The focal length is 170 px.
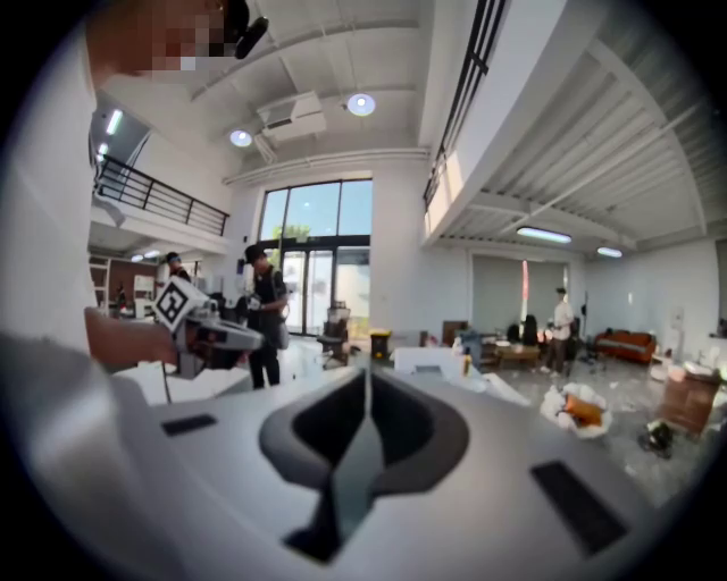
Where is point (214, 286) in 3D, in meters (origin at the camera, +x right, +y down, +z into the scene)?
(-4.808, 0.026, 4.265)

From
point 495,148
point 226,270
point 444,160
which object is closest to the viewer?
point 495,148

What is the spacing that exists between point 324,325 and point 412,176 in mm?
4312

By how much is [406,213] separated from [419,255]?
1.114 metres

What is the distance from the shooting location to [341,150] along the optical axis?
409.5 centimetres

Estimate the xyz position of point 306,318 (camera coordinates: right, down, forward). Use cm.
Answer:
(-168.1, 88.4, 442.3)

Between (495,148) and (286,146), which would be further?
(286,146)

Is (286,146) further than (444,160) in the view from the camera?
Yes

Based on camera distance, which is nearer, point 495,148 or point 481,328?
point 495,148

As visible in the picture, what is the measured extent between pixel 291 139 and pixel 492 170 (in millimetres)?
5989

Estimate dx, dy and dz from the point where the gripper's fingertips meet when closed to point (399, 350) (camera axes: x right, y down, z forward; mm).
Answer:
(324, 607, 1563)

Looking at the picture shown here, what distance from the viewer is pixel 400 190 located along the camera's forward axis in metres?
4.034

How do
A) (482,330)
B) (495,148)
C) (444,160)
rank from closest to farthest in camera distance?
(495,148) → (444,160) → (482,330)

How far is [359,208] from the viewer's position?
4.423 m

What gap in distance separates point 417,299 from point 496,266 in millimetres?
2289

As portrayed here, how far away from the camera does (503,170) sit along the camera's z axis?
4.377 ft

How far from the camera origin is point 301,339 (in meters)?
4.270

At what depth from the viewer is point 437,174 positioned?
2.697m

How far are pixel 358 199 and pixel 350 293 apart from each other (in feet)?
8.595

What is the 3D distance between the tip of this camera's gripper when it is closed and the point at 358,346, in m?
4.021

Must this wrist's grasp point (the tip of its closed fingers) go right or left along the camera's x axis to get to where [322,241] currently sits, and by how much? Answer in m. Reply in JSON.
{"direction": "left", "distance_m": 1.240}

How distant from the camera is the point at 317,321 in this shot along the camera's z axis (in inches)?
172.89

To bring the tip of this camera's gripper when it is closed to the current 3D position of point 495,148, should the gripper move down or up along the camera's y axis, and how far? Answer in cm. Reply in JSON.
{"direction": "up", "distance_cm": 106.0}

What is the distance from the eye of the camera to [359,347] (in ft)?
12.662

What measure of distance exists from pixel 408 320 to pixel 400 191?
324.8 centimetres

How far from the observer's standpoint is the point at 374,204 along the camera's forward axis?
13.425ft

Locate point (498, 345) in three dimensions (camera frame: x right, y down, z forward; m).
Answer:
(3.025, 1.398, 3.301)
